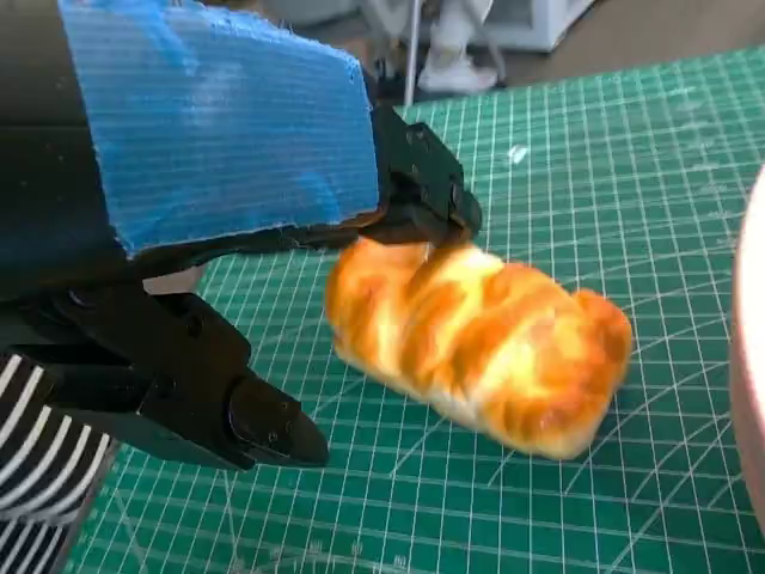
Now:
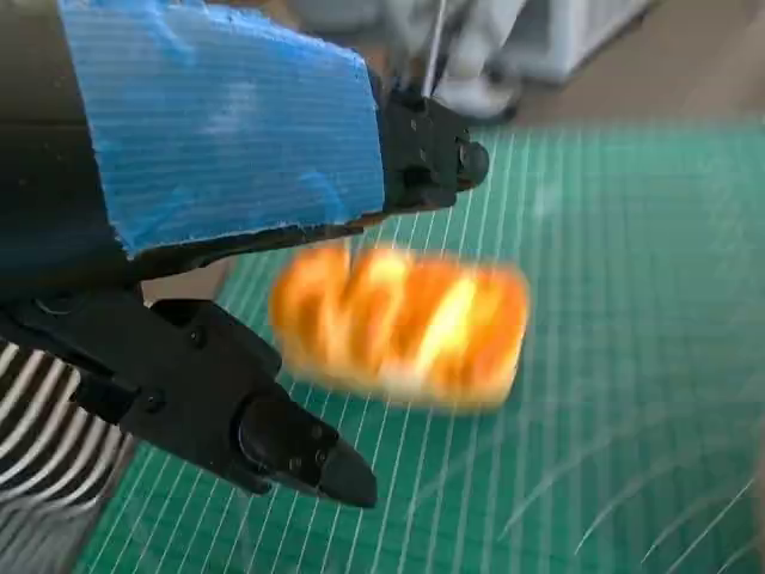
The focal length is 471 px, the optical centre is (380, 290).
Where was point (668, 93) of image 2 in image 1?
[657, 52]
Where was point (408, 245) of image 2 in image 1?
hidden
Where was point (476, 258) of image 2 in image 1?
hidden
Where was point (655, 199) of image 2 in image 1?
[629, 137]
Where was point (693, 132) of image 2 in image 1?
[665, 66]
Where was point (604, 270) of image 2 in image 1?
[579, 213]
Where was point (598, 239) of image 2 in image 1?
[572, 183]
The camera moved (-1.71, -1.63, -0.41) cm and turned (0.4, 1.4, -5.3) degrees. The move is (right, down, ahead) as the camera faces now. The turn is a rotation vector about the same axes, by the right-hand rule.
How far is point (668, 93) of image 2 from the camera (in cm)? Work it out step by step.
Match in image 1: (657, 52)
Lens distortion: small
Without the rotation = (657, 52) rotated by (-0.4, -1.4, 5.3) degrees = (661, 85)
Parallax in y = 85 - 93 = -8 px, too small to triangulate
Estimated depth ≈ 104.5 cm
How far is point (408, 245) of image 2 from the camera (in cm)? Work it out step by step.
Match in image 1: hidden, so can't triangulate
Estimated depth ≈ 26.4 cm
